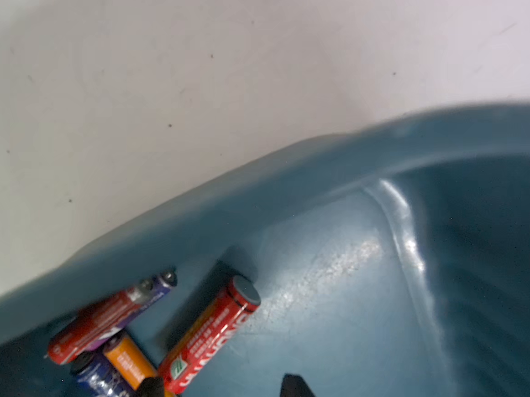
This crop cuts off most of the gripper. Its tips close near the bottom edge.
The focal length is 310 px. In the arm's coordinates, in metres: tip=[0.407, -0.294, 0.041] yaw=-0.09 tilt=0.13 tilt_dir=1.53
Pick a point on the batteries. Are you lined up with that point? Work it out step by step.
Batteries: at (207, 335)
Where the gripper would land: (226, 346)
Error right in the image ≈ -0.006 m
Error up in the image ≈ 0.004 m
Image right, in the arm's axes = (cos(yaw), sin(yaw)) = (cos(-0.09), sin(-0.09)) = (0.996, -0.090)
Image up, in the arm's axes = (-sin(yaw), cos(yaw)) = (0.090, 0.996)
Move = error right × image right + error up × image up = -0.006 × (0.996, -0.090) + 0.004 × (0.090, 0.996) = (-0.006, 0.005) m
New position = tip + move = (0.407, -0.294) + (-0.006, 0.005) = (0.401, -0.289) m
Length of the move = √((-0.006)² + 0.005²) = 0.008 m
Lined up (within 0.02 m)? 0.008 < 0.02, so yes
